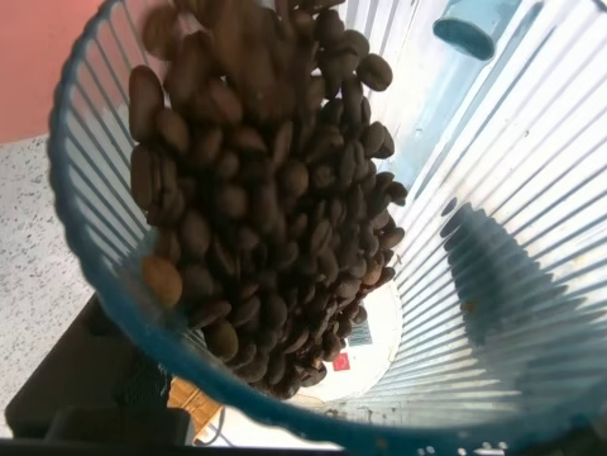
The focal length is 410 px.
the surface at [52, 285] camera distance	267 millimetres
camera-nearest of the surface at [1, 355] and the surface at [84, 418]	the surface at [84, 418]
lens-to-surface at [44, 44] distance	87 millimetres
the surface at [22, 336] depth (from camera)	279 millimetres
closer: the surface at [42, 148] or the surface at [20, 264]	the surface at [42, 148]
